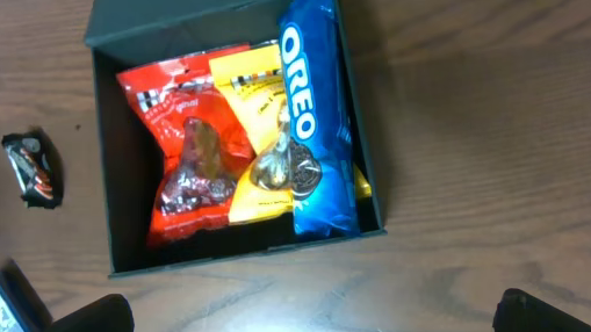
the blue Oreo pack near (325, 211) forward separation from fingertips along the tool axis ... 0.139 m
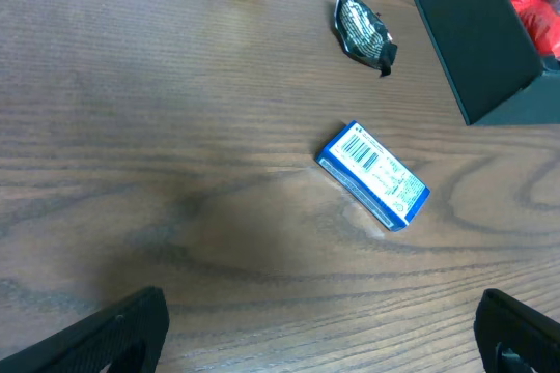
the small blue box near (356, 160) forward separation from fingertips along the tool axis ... 0.142 m
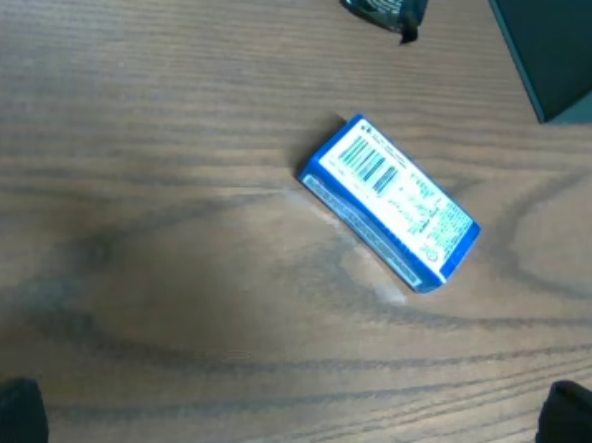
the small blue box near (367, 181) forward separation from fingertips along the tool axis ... 0.140 m
